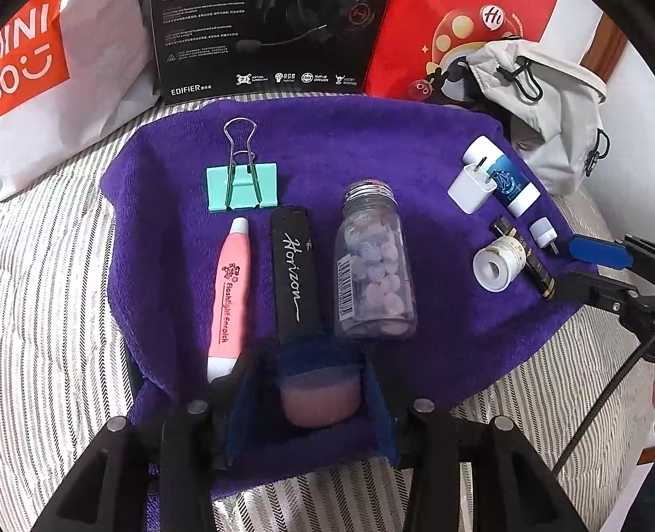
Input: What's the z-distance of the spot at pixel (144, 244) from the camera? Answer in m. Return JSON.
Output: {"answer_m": 0.115}
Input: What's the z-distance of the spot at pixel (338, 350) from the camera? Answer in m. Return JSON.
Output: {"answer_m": 0.106}
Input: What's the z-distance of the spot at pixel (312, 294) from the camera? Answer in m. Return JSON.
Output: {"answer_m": 0.132}
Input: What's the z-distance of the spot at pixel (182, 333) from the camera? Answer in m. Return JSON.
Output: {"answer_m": 0.114}
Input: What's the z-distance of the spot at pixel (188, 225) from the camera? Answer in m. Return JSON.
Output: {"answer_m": 0.148}
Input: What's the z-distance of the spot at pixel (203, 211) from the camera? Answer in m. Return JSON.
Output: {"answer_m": 0.154}
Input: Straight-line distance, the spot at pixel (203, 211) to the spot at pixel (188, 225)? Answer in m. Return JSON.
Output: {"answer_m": 0.013}
